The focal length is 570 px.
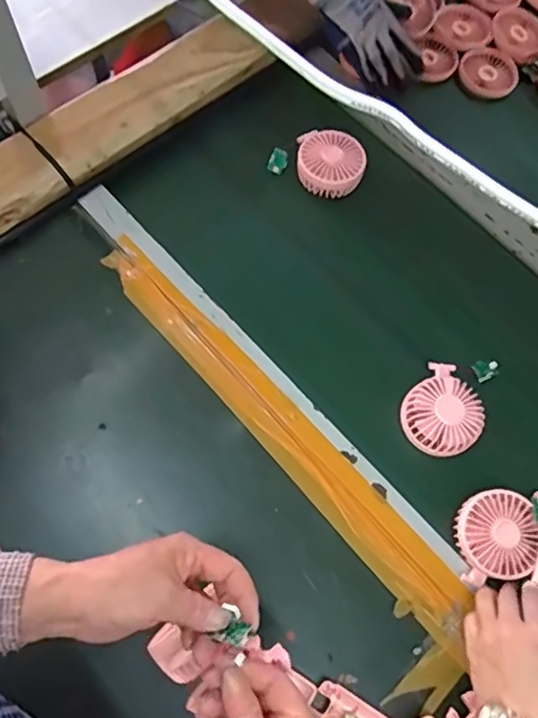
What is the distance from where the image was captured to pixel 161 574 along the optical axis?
364 millimetres

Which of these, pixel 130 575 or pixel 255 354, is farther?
pixel 255 354

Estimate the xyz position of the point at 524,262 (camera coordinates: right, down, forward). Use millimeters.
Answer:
(350, -133, 784)

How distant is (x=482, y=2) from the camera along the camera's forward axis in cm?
93.1

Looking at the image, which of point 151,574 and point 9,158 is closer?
point 151,574

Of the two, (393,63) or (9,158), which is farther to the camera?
(393,63)

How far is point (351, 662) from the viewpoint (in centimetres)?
58.5

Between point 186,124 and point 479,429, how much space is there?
55.8 cm

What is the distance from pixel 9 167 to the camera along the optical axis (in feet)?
2.301

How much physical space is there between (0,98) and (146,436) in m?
0.492

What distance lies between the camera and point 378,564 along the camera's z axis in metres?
0.622

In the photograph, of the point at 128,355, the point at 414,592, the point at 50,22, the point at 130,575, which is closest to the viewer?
the point at 130,575

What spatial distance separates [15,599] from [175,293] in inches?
17.00

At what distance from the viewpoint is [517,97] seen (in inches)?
35.60

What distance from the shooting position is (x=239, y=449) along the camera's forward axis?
64.6 centimetres

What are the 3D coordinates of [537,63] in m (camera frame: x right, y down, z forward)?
(0.421, -0.463, 0.895)

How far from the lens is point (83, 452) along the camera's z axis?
2.096 ft

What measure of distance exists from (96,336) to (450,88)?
674 millimetres

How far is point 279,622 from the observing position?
1.950 feet

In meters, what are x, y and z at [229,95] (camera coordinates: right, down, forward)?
(-0.057, -0.375, 0.814)

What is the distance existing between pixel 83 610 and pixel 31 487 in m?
0.311

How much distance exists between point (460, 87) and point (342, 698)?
2.851 feet

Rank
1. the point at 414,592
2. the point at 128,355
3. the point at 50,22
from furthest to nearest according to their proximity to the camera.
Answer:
the point at 50,22 → the point at 128,355 → the point at 414,592
